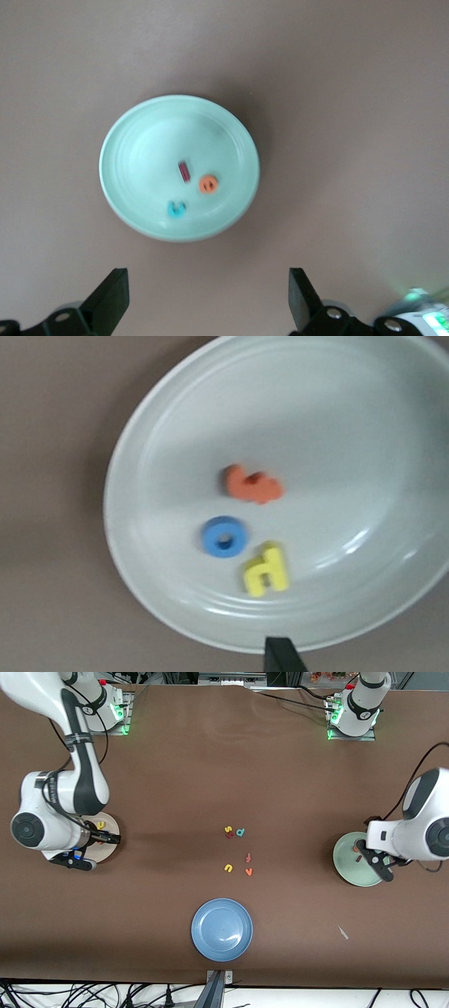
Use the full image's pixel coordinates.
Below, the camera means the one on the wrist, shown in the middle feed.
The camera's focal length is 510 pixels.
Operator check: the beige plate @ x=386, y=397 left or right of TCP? Right, I think.
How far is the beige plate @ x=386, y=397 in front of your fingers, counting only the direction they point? 0.103 meters from the fingertips.
